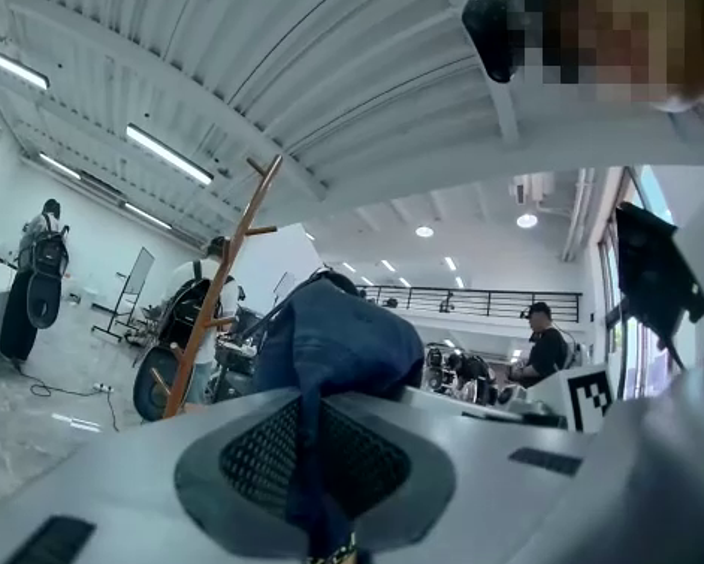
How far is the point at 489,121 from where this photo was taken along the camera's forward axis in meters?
1.435

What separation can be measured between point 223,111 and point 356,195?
159.2cm

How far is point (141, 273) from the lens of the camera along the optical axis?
3464 millimetres

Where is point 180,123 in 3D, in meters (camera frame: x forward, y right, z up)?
(1.772, -1.890, 1.856)

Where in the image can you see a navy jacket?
(329, 338)

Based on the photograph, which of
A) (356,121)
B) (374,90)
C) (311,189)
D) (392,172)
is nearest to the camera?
(374,90)

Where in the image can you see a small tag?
(334,561)

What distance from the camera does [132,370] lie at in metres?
2.145

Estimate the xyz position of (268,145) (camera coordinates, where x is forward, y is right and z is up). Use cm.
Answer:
(196.5, -80.6, 139.9)

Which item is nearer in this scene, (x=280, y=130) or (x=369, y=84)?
(x=369, y=84)

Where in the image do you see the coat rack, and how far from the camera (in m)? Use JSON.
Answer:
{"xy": [218, 284], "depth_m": 0.534}

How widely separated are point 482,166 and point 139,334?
18.688 feet

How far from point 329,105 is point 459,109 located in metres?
1.023

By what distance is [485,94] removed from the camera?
123.6 centimetres

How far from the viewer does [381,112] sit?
1583 mm

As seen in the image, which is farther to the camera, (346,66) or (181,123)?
(181,123)

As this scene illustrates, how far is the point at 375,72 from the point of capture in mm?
1262

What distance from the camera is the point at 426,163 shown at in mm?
1905

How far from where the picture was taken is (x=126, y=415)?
1.252m

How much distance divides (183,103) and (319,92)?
150.7 cm
